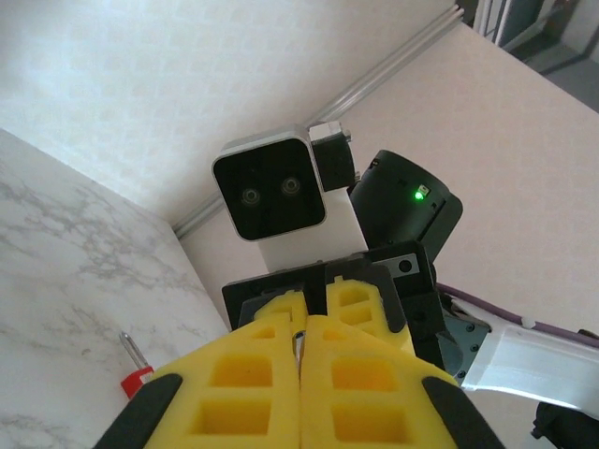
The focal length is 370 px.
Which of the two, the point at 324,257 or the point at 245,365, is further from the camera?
the point at 324,257

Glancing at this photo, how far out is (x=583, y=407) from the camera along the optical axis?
0.31 meters

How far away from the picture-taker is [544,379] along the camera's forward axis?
0.29m

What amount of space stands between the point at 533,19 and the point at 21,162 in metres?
3.61

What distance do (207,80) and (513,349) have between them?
2.138 feet

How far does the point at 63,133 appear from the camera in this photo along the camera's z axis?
616mm

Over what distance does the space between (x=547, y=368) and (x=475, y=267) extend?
50.7cm

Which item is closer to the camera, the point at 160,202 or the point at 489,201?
the point at 489,201

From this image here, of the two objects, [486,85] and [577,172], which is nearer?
[577,172]

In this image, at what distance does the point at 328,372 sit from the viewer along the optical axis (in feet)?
0.22

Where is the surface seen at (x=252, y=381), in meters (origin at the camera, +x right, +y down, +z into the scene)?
(-0.009, 0.032, 0.073)

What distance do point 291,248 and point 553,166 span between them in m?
0.83

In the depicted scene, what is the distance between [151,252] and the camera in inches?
28.69

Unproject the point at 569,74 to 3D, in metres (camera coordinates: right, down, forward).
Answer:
(2.046, -1.121, 2.735)

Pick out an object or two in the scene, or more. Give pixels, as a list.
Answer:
- red-headed key (137, 379)

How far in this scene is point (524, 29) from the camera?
2.92 m

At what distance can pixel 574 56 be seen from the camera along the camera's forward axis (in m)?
2.77

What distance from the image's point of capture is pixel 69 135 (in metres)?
0.62
